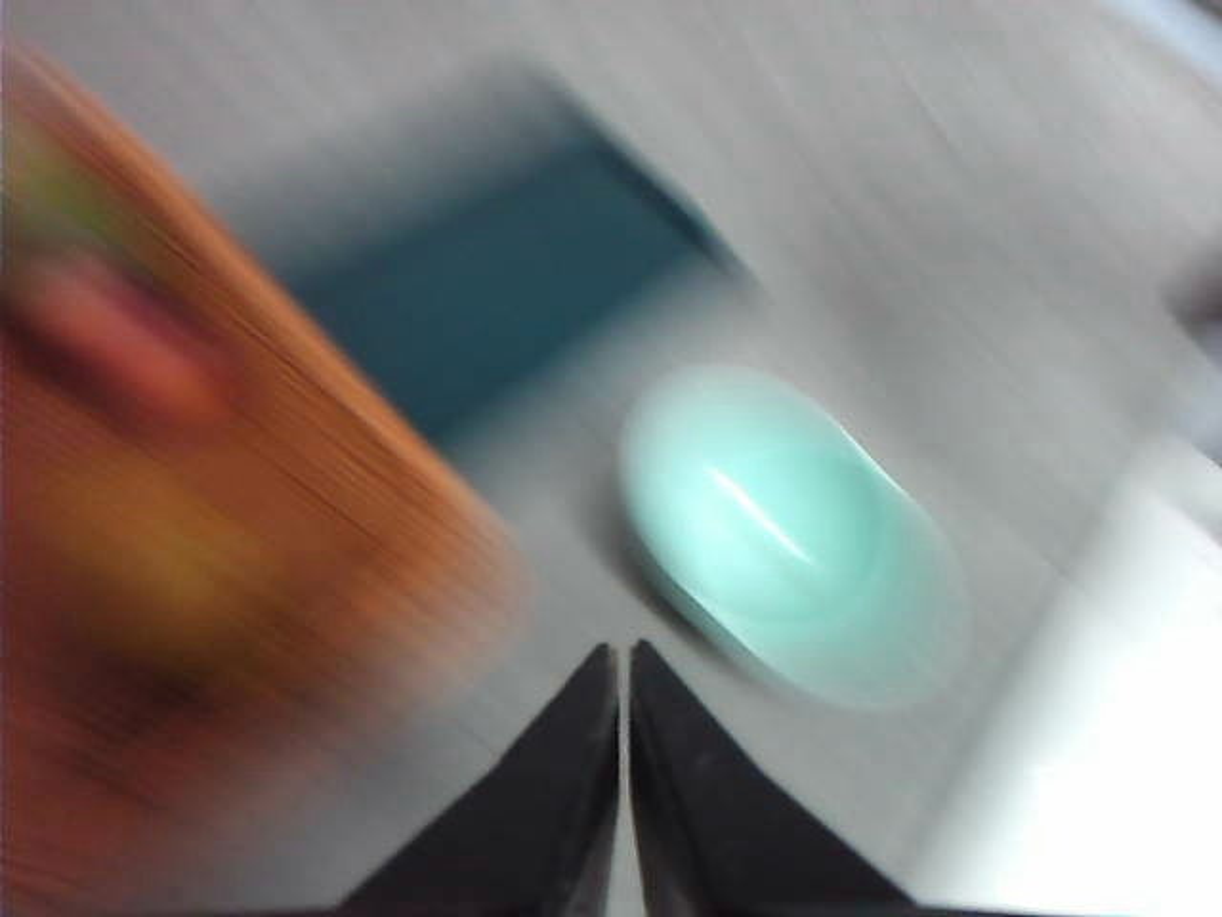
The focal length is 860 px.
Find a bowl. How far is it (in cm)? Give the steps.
Position in the image: (793, 537)
Endpoints: (641, 401), (925, 685)
Apparent size = sqrt((925 - 641)^2 + (685 - 401)^2) = 402 px
True size: about 19.8 cm
Distance = focal length * true size / apparent size = 860 * 19.8 / 402 = 42.4 cm
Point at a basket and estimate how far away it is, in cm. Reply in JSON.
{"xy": [212, 575], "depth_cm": 32.2}
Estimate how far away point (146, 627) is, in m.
0.31
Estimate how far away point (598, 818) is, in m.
0.10
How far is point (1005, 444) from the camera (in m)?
0.51
